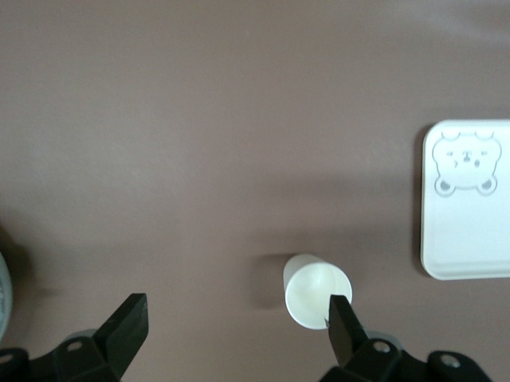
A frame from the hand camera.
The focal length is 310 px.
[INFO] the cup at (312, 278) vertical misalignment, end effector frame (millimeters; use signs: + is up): -51
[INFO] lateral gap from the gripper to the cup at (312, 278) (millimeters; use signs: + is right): +73
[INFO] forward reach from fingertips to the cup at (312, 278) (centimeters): 18.6
